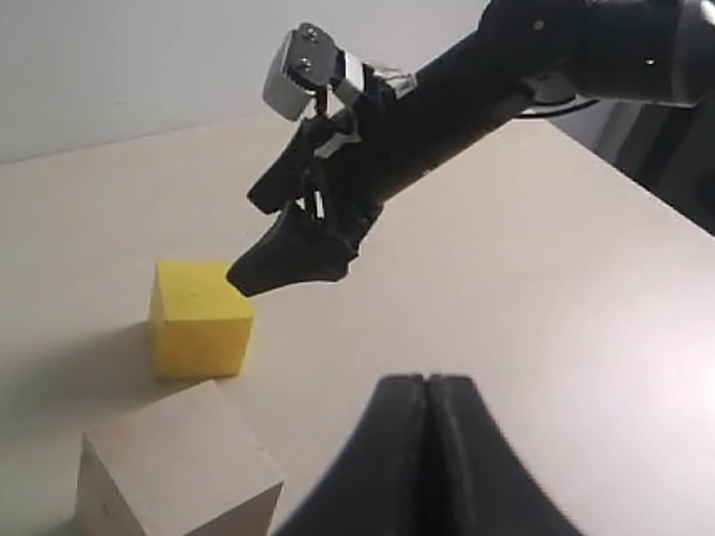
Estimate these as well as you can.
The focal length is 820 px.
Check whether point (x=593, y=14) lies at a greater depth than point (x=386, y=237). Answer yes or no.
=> no
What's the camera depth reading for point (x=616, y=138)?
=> 161.3 cm
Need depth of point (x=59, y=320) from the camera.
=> 62.2 cm
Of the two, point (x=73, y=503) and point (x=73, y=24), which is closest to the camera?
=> point (x=73, y=503)
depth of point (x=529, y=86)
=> 45.4 cm
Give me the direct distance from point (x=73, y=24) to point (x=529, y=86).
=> 41.9 cm
